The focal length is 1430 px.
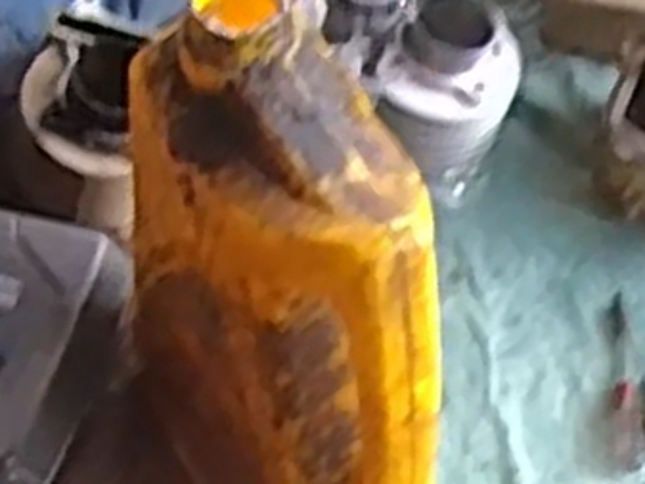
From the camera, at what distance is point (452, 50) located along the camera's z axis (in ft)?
3.020

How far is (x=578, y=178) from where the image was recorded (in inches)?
37.29

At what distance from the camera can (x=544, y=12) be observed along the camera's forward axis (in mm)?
1032

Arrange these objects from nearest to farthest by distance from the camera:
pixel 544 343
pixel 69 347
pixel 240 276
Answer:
pixel 240 276 → pixel 69 347 → pixel 544 343

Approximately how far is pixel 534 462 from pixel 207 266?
0.294 metres

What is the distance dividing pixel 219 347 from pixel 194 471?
0.438 feet

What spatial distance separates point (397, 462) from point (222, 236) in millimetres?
120

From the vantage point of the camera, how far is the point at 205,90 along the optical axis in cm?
62.2

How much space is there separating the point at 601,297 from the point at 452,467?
15.7cm

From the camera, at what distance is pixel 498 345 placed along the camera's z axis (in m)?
0.874

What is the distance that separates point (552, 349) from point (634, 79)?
0.182m

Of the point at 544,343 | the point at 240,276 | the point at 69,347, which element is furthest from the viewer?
the point at 544,343

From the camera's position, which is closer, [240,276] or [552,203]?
[240,276]

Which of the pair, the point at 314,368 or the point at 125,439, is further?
the point at 125,439

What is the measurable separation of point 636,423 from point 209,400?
0.277m

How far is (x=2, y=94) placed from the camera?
3.082 ft

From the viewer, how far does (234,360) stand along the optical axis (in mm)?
658

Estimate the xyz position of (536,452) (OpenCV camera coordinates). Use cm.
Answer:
(12.4, 12.2, 83.6)

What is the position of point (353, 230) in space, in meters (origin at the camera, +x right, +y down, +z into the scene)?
(0.011, -0.004, 0.542)

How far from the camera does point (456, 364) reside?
0.864 meters

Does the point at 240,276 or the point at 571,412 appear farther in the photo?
the point at 571,412

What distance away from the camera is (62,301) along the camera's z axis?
2.613 ft

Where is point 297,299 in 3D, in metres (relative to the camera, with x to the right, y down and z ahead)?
(-0.011, 0.025, 0.616)
